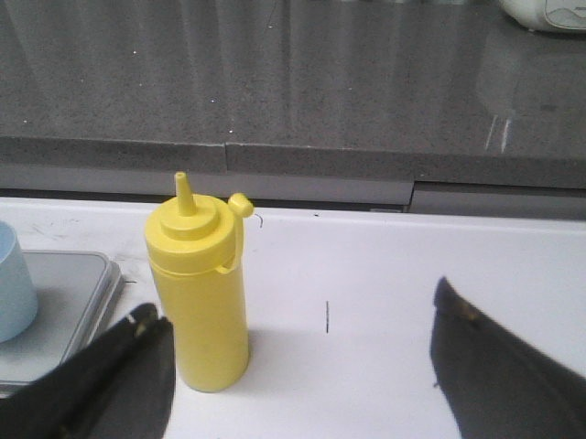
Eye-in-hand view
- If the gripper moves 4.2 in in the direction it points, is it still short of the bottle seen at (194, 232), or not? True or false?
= true
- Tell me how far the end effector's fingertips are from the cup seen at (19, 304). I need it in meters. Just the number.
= 0.328
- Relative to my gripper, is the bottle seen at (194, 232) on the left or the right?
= left
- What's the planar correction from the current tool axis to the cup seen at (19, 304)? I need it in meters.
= 0.218 to the left; 0.126 down
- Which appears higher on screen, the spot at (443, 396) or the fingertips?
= the fingertips
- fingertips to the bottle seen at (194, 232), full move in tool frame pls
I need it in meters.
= 0.064 to the left; 0.042 down; 0.160 forward
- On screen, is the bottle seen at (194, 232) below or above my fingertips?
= above
